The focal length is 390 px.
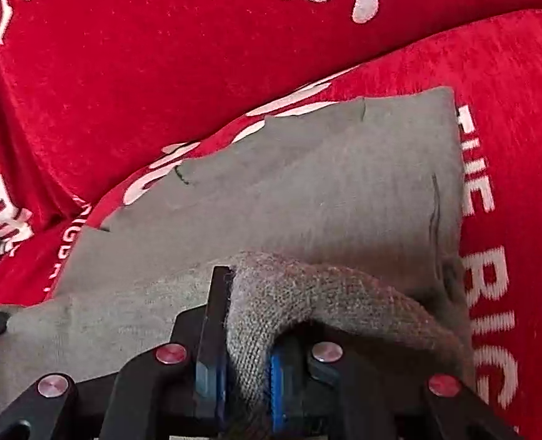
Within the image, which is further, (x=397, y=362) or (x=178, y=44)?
(x=178, y=44)

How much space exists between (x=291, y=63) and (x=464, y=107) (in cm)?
18.8

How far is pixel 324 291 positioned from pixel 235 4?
31.7 centimetres

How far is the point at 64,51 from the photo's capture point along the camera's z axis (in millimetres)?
392

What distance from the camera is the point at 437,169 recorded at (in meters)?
0.217

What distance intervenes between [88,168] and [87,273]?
21.6 centimetres

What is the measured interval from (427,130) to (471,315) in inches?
5.05

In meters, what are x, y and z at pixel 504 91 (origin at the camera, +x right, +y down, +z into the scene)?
(0.180, -0.092, 0.242)

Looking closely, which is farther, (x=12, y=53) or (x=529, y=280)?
(x=12, y=53)

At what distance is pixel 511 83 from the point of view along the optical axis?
0.242 metres

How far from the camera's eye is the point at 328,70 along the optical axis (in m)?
0.381

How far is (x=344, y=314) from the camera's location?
10.2cm

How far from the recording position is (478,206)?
204mm

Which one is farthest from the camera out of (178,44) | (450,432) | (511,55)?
(178,44)

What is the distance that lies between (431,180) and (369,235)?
1.98 inches

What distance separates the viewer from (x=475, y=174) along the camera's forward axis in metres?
0.217

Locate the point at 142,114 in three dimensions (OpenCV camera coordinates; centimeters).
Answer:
(-15.6, -12.8, 43.9)

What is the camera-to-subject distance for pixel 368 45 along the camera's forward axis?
34.8 centimetres

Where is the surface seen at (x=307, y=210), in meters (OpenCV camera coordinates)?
(0.025, -0.006, 0.262)

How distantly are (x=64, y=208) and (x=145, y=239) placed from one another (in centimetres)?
36.9

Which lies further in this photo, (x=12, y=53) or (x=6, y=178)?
(x=6, y=178)

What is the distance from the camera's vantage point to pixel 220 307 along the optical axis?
99 mm

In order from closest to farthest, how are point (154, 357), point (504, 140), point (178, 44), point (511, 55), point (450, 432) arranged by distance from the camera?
point (450, 432)
point (154, 357)
point (504, 140)
point (511, 55)
point (178, 44)
